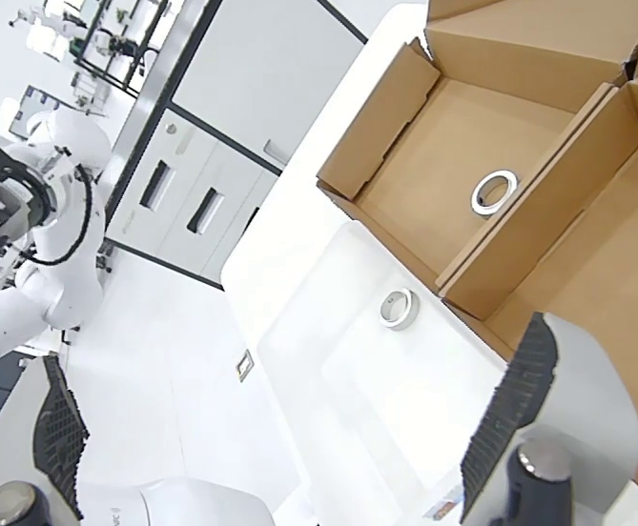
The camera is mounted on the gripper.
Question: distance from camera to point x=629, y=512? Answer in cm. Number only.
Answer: 29

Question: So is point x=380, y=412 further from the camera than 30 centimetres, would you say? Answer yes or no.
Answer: yes

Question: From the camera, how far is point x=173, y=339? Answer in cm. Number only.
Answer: 303

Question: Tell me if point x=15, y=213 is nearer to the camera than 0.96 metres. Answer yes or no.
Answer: yes

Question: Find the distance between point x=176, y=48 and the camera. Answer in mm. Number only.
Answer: 1033

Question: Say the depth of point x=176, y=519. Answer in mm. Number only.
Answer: 512

